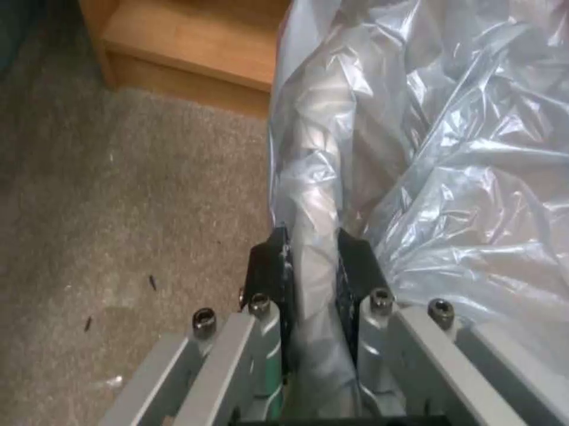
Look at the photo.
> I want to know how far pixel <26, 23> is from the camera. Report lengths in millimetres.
It's roughly 432 millimeters from the lens.
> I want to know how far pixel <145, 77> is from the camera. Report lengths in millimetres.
It's roughly 416 millimeters from the lens.
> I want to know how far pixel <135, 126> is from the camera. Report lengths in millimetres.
It's roughly 410 millimeters from the lens.
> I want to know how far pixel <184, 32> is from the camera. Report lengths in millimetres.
It's roughly 415 millimeters from the lens.
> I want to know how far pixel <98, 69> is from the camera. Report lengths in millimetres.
It's roughly 428 millimeters from the lens.
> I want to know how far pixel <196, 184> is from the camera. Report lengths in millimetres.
It's roughly 411 millimeters from the lens.
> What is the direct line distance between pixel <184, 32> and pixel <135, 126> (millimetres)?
My estimate is 125 millimeters.
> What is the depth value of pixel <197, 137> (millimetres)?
429 millimeters.
